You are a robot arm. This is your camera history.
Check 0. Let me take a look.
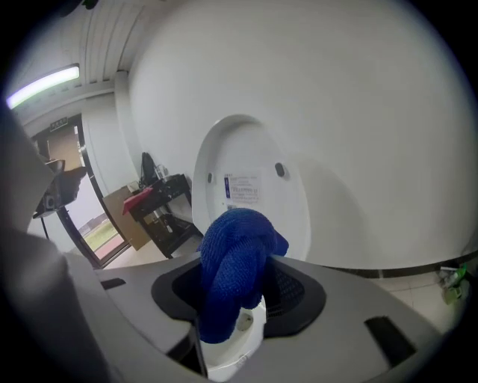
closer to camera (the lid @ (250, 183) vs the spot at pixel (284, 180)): The spot at pixel (284, 180)
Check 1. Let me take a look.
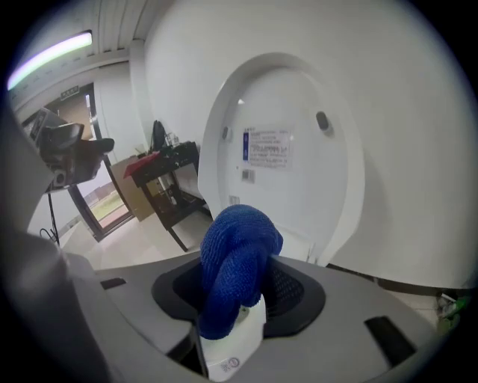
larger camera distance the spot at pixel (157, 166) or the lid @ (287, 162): The spot at pixel (157, 166)
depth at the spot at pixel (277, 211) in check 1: 12 inches
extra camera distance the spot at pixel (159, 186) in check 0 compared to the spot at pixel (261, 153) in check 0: 17 inches
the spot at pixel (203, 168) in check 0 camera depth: 17 inches
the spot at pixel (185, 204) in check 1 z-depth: 40 inches
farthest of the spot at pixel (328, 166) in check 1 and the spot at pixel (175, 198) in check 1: The spot at pixel (175, 198) in check 1
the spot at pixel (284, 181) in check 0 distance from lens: 12 inches
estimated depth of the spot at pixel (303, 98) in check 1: 7 inches
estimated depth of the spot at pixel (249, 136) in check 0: 13 inches
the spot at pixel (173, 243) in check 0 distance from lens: 35 inches
